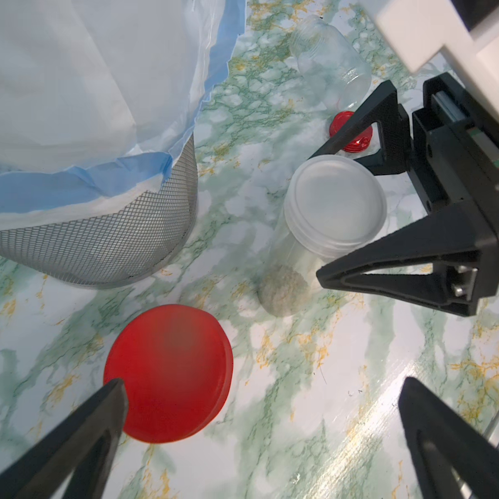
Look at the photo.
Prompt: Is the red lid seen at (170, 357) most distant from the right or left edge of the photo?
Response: Right

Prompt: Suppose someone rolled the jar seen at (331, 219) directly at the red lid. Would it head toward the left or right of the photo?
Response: Left

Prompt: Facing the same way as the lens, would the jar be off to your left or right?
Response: Right

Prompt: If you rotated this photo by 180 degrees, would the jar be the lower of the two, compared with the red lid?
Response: Yes

